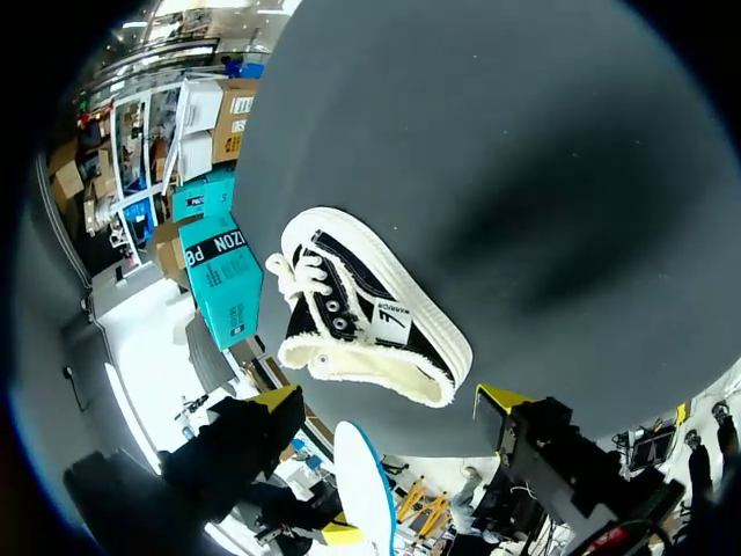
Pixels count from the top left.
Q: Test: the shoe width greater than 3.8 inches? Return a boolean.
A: true
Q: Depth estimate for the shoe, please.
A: 8.3 inches
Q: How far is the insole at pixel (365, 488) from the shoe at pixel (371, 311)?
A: 6.4 inches
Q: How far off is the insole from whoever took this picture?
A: 6.5 inches
